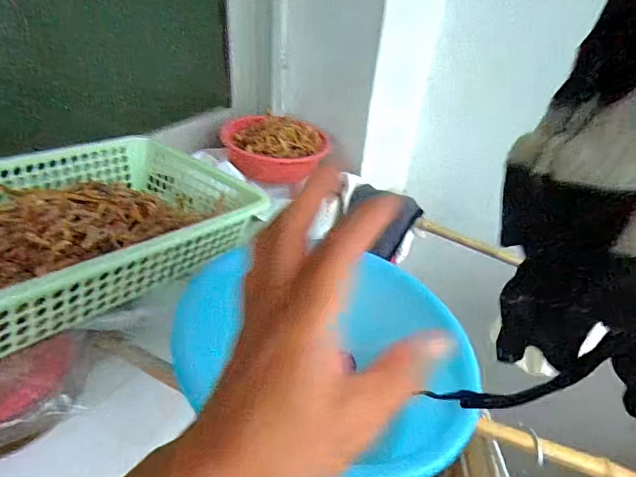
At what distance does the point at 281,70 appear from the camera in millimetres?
733

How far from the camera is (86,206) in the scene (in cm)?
46.3

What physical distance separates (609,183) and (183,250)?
373 mm

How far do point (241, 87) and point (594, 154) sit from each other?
64.6 centimetres

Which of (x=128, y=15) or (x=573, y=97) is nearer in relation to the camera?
(x=573, y=97)

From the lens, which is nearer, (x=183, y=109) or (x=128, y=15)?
(x=128, y=15)

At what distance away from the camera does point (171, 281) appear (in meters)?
0.456

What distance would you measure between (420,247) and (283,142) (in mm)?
270

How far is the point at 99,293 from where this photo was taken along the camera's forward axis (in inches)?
14.90

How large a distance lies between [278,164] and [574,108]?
49.1cm

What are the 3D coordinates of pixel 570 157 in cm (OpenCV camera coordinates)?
(10.0, -3.2, 17.5)

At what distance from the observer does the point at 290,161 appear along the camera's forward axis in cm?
64.8

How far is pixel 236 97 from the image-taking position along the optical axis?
0.732 m

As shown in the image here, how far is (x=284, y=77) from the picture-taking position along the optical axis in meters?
0.740

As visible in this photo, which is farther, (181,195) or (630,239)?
(181,195)

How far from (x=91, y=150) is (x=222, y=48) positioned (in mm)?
270

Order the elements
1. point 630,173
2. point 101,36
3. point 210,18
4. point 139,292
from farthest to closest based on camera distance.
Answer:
point 210,18 > point 101,36 > point 139,292 > point 630,173

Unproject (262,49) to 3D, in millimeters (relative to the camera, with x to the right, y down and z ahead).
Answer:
(-92, -310, 710)

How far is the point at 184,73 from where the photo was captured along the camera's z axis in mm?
675

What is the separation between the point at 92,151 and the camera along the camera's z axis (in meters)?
0.559

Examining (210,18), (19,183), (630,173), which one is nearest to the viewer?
(630,173)

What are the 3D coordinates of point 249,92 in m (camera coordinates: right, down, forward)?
(-0.117, -0.249, 0.738)

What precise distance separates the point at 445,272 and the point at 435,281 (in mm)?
23
